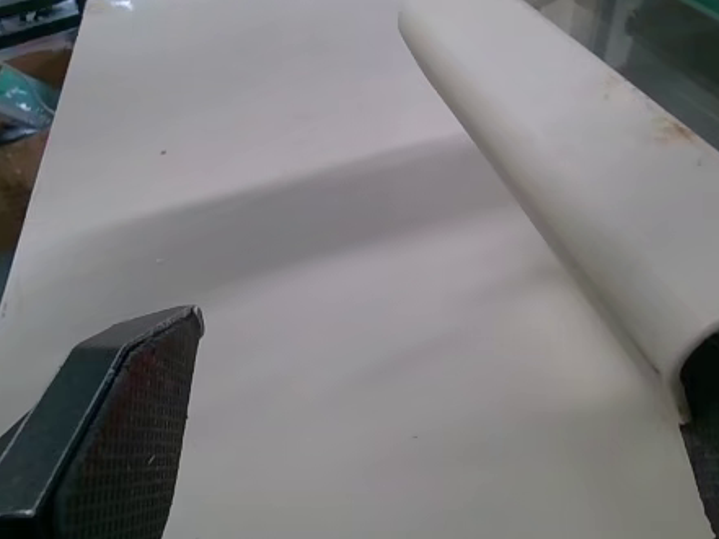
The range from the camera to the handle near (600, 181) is 10.4 centimetres.
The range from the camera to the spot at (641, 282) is 9.0 centimetres.
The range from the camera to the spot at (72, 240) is 34.6 centimetres.
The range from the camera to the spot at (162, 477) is 8.1 centimetres.
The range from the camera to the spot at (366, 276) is 30.1 centimetres.
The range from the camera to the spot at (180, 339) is 9.2 centimetres.
